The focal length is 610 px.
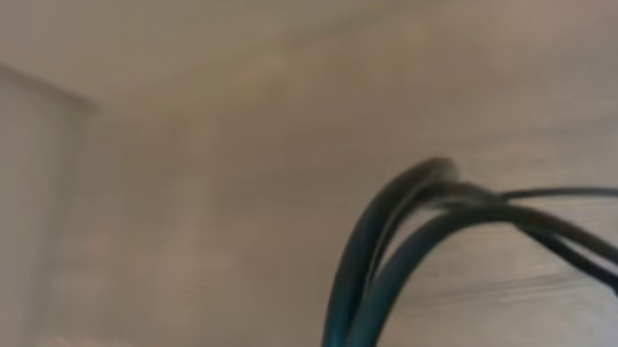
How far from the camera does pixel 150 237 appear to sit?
82.7 centimetres

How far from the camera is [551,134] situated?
0.48m

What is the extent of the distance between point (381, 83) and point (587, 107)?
0.707ft

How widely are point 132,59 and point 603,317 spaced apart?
0.69 meters

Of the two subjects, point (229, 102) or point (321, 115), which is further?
point (229, 102)

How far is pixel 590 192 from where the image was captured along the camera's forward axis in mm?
444

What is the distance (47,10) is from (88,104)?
319 mm

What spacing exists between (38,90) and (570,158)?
2.902 feet

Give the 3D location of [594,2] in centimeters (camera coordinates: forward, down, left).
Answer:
(48.5, -13.9, -23.3)

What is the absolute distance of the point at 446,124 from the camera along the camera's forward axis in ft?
1.81

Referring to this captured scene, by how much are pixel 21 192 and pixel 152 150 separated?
281mm

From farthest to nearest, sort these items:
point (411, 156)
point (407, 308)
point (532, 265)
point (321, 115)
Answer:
point (321, 115)
point (411, 156)
point (407, 308)
point (532, 265)

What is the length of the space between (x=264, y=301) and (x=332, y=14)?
0.32 meters

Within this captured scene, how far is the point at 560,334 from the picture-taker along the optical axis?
0.43 metres

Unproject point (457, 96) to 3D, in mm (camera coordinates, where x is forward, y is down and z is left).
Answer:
(551, -70, -137)

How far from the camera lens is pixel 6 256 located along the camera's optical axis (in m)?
0.98

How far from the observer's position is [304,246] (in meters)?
0.63

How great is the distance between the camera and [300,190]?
65.6cm

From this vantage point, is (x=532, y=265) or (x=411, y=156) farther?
(x=411, y=156)

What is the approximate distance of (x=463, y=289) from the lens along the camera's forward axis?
0.49 m

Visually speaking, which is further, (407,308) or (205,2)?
(205,2)

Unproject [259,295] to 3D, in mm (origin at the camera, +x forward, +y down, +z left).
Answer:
(654, 131, 52)

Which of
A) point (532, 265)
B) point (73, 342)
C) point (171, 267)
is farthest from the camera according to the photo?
point (73, 342)
